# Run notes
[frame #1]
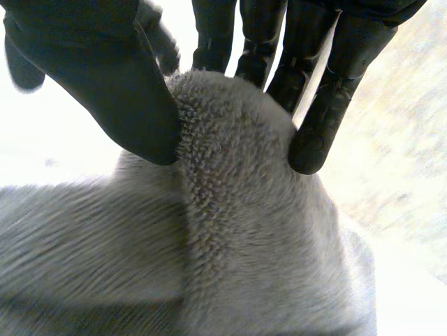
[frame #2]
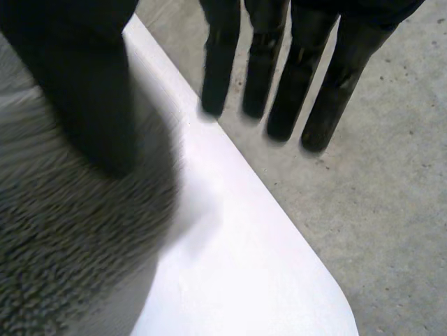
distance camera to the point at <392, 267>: 48 cm.
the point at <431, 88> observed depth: 42 cm.
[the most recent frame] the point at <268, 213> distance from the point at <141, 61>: 32 cm.
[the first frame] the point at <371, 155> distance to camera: 59 cm.
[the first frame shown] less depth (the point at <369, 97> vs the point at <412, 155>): The point at <412, 155>.
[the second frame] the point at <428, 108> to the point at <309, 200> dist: 24 cm.
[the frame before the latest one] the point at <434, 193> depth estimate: 49 cm.
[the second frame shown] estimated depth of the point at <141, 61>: 43 cm.
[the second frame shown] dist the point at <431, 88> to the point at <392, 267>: 31 cm.
